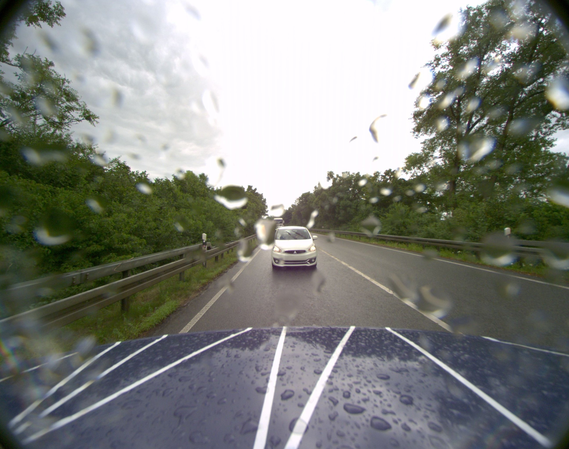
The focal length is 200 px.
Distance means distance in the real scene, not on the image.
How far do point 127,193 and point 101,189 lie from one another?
812 millimetres

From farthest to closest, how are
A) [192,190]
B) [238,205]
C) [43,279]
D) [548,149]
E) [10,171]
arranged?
[238,205], [548,149], [192,190], [10,171], [43,279]

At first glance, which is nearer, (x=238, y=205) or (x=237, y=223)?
(x=237, y=223)

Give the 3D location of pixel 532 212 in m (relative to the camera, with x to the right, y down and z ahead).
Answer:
(9.76, -0.55, 7.89)

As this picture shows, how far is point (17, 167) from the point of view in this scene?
5.10 m

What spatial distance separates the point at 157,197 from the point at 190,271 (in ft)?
27.8

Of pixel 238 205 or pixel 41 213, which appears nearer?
pixel 41 213

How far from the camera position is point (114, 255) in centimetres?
556

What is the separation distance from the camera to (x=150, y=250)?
6583 mm

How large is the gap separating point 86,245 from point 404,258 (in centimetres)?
1100

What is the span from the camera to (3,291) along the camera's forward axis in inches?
130

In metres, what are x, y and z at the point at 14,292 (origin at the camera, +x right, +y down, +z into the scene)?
(-4.79, 1.17, 3.53)

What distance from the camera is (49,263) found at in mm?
3990

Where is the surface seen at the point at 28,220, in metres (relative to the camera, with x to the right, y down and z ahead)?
(-4.30, -0.10, 3.34)

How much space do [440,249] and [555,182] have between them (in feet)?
53.5

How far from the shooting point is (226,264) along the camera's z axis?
8.41 m

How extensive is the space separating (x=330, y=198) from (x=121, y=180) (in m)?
27.2

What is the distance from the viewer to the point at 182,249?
8.38 metres

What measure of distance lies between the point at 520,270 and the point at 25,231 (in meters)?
11.9

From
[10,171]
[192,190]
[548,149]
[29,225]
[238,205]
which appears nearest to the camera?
[29,225]

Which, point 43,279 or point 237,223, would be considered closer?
point 43,279

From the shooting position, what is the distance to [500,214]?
8.85 meters

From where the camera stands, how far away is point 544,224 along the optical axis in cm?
706
